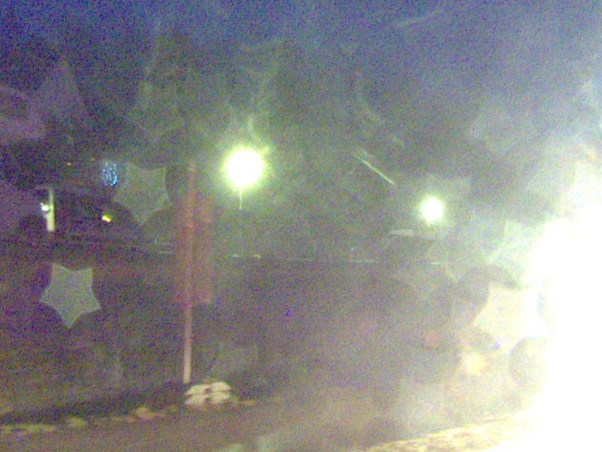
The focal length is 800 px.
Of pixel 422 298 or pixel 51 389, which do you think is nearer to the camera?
pixel 51 389

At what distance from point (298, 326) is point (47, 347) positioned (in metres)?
9.62

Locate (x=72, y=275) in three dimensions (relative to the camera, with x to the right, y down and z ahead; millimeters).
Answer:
(-3178, 653, 10831)

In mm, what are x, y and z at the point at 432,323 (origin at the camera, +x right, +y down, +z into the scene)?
(4891, 3647, 32219)

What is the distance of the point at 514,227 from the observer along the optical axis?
60.6m

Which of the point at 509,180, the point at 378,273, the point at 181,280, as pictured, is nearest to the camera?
the point at 181,280

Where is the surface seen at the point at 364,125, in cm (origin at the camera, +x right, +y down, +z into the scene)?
(248, -398, 3488)

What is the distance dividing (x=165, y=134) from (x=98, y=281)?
125 ft

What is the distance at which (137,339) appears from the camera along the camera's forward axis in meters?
12.2

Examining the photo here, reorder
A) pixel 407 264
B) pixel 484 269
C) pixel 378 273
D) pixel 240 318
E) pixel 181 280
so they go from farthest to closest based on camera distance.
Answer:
pixel 484 269
pixel 407 264
pixel 378 273
pixel 240 318
pixel 181 280

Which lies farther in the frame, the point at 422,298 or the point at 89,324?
the point at 422,298

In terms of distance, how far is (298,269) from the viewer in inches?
775

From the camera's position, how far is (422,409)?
963 cm

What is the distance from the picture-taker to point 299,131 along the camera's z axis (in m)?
66.4

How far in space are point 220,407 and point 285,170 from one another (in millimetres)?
53226

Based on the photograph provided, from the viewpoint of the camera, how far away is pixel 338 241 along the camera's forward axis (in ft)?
77.6

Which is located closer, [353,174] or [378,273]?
[378,273]

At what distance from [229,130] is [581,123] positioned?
4721 cm

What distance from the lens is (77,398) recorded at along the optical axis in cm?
1057

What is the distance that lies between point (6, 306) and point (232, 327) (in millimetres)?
6649

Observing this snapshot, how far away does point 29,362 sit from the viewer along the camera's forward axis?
31.8ft

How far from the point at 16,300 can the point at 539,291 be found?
5160 cm

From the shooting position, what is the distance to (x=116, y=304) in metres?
11.8
